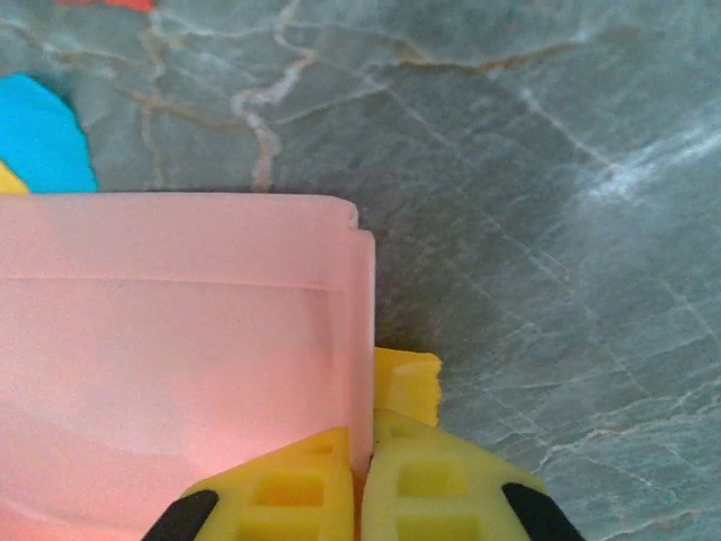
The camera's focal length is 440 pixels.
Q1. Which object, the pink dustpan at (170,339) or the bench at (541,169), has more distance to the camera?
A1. the pink dustpan

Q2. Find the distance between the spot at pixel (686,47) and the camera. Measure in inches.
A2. 2.0 inches

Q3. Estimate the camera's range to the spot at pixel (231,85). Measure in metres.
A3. 0.062 metres

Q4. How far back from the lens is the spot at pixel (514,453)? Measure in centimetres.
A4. 9.8 centimetres

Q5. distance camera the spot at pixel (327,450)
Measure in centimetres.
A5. 7.3 centimetres

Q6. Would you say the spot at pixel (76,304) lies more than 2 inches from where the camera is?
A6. yes

